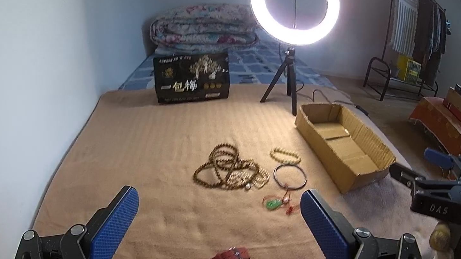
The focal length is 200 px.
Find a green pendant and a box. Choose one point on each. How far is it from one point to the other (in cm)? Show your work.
Green pendant: pixel (272, 204), depth: about 32.5 cm
Box: pixel (187, 78), depth: about 58.8 cm
Offset across the image: about 35.4 cm
Depth offset = 58.8 - 32.5 = 26.3 cm
Straight-line distance = sqrt(offset across the image^2 + depth offset^2) = sqrt(35.4^2 + 26.3^2) = 44.1 cm
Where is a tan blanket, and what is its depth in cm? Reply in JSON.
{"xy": [142, 144], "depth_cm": 45.7}
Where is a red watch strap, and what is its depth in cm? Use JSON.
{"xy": [226, 258], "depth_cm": 20.9}
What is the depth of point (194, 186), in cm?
36.3
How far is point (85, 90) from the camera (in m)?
0.528
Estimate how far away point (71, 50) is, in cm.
42.7
